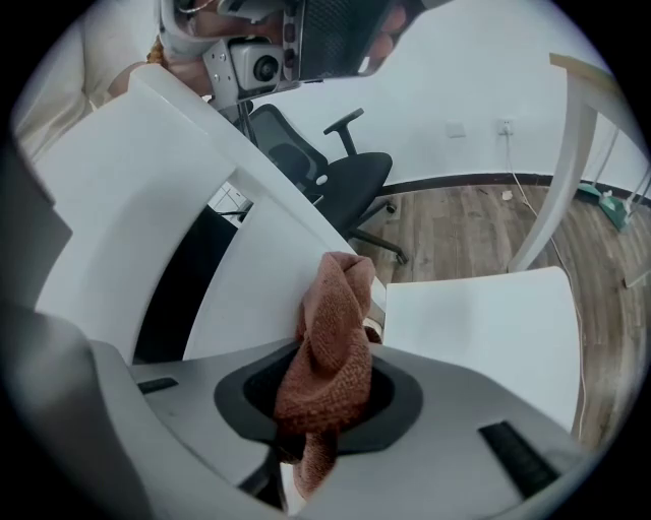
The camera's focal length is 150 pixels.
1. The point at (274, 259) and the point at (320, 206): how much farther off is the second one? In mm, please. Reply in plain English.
Taking the point at (274, 259) as the reference, the point at (320, 206) is farther away by 499 millimeters.
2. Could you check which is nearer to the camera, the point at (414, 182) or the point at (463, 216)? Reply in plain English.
Of the point at (463, 216) and the point at (414, 182), the one nearer the lens is the point at (463, 216).
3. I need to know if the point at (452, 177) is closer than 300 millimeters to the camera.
no
